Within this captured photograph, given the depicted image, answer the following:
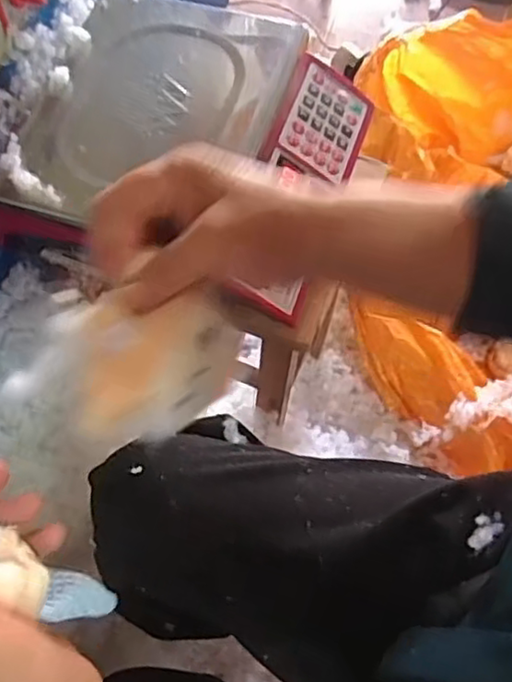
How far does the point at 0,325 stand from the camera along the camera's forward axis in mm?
658

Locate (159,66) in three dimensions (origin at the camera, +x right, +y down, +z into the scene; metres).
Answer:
(-0.097, -0.265, 0.665)

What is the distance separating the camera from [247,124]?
64.9 cm

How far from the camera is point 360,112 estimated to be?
0.740 meters

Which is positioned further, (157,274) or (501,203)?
(501,203)

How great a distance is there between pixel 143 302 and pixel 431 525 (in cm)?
25.1

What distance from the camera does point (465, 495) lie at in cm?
44.6

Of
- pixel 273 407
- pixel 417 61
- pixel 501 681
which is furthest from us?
pixel 417 61

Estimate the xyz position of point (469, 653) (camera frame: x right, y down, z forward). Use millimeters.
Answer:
(80, 118, 232)

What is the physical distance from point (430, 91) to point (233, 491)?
3.499ft

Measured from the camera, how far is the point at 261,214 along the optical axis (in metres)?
0.315

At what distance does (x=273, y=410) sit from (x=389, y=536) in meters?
0.434

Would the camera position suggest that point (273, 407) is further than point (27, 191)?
Yes

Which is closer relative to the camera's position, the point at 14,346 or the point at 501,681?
the point at 501,681

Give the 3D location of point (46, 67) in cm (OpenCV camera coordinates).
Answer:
(-21.0, -26.7, 66.3)

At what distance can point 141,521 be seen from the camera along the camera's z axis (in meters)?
0.453

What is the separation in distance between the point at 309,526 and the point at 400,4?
4.845ft

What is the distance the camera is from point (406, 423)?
3.335 feet

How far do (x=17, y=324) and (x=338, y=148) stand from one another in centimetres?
38.5

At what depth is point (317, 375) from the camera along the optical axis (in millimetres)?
1068

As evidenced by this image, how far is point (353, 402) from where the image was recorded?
105.4cm

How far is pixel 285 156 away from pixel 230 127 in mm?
63

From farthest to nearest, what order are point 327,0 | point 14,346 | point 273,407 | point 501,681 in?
point 327,0 → point 273,407 → point 14,346 → point 501,681
